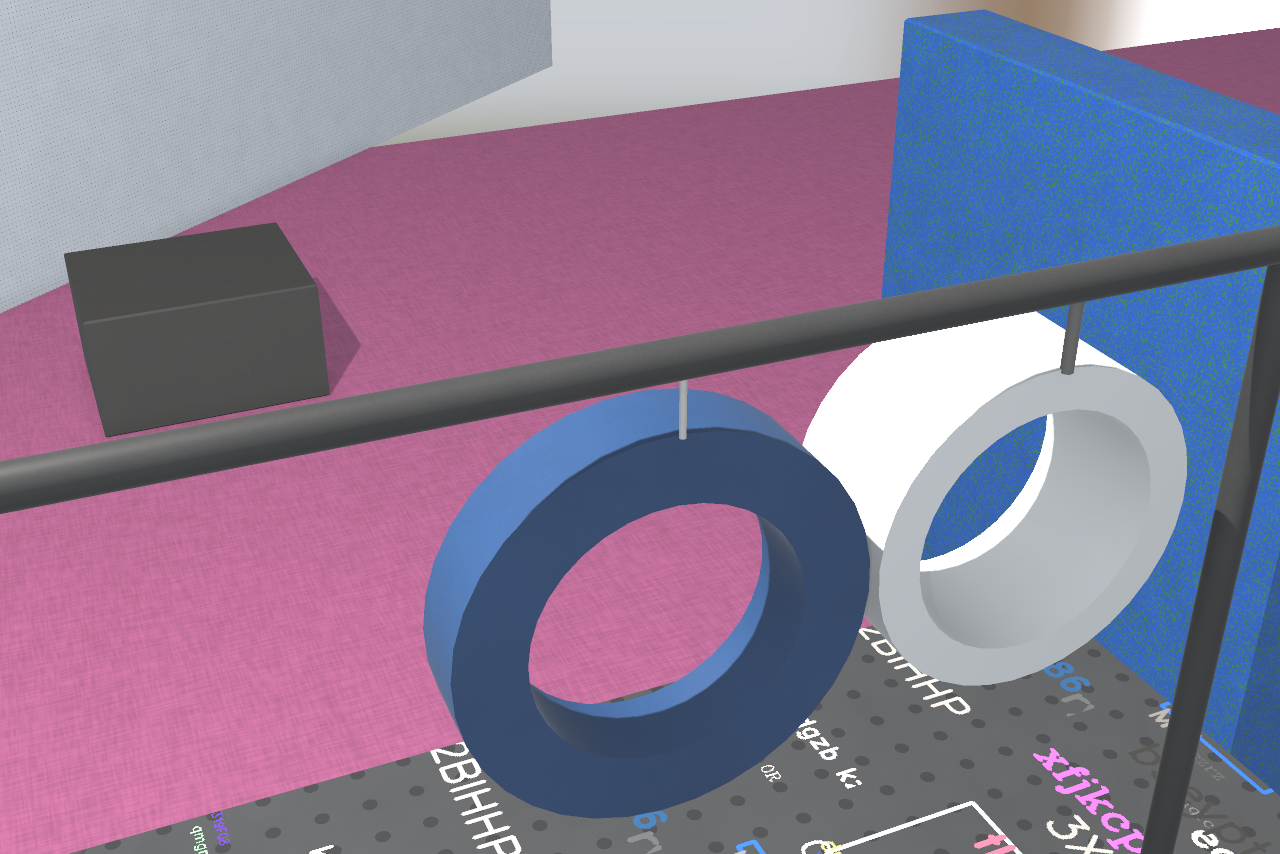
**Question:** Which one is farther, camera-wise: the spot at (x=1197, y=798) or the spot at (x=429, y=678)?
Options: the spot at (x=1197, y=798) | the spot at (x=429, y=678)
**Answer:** the spot at (x=429, y=678)

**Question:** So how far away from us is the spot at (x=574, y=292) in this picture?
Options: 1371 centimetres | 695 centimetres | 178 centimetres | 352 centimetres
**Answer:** 352 centimetres

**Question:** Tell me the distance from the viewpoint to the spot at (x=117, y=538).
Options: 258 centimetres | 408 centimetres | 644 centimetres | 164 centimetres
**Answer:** 258 centimetres

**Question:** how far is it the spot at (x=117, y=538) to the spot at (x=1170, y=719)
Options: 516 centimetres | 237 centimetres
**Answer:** 237 centimetres

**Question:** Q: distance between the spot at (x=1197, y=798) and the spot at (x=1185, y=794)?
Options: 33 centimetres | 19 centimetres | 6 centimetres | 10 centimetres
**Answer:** 19 centimetres

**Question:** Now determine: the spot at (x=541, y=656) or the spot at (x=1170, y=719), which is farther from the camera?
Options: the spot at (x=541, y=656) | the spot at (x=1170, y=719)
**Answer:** the spot at (x=541, y=656)

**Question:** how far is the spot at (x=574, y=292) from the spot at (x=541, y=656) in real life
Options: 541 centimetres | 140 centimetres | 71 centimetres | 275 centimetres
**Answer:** 140 centimetres

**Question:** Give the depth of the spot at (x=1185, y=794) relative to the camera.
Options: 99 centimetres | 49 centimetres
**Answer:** 49 centimetres

